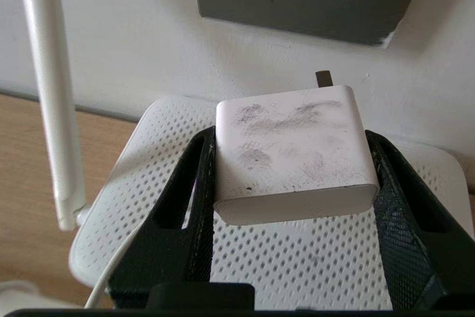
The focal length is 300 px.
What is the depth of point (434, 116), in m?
0.172
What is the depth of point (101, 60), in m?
0.200
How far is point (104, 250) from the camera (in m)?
0.158
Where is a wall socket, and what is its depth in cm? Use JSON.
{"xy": [349, 11], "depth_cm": 12.7}
